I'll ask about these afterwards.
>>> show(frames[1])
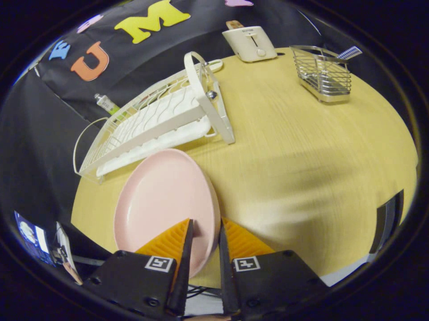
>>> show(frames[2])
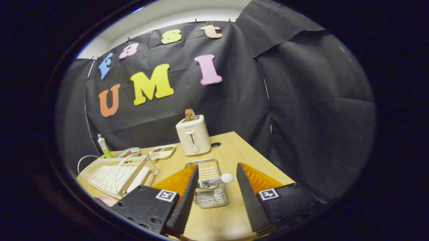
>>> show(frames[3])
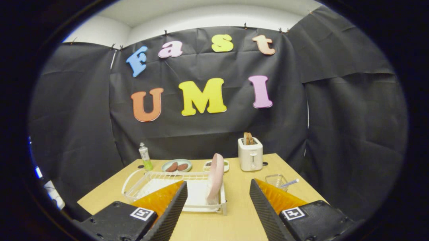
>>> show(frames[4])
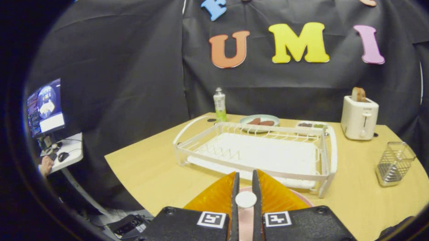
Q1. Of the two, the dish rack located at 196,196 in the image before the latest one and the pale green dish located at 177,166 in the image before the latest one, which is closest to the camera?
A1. dish rack

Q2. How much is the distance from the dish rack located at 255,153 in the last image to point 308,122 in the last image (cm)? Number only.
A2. 37.8

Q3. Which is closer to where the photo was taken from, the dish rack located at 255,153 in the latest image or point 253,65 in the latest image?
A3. dish rack located at 255,153 in the latest image

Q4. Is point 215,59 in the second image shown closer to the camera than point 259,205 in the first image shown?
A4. No.

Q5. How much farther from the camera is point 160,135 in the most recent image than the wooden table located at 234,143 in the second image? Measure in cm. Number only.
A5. 23.8

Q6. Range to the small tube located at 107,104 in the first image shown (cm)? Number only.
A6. 44.4

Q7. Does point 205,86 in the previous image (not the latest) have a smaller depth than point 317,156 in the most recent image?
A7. No.

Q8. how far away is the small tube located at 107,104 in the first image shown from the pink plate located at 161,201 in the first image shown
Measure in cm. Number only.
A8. 58.2

